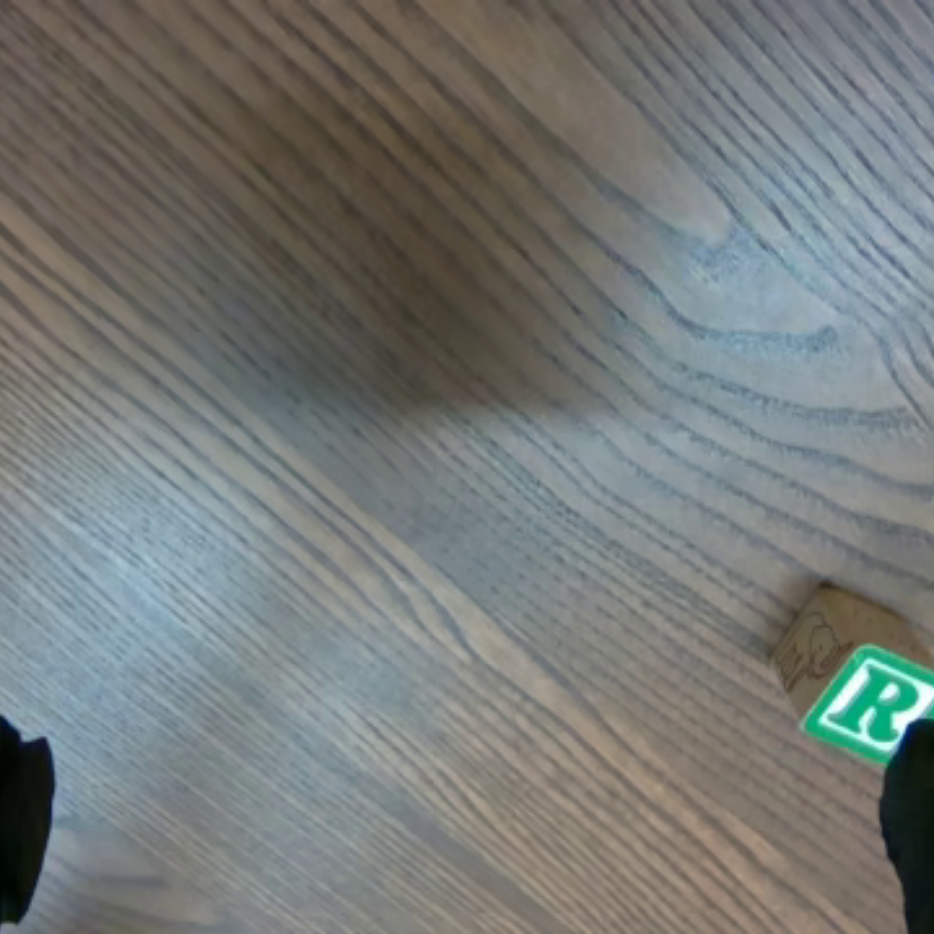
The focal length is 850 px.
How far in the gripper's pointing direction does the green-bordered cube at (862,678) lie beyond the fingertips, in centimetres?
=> 9.7 centimetres
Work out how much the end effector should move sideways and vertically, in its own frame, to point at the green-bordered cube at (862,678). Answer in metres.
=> Right 0.109 metres; down 0.068 metres
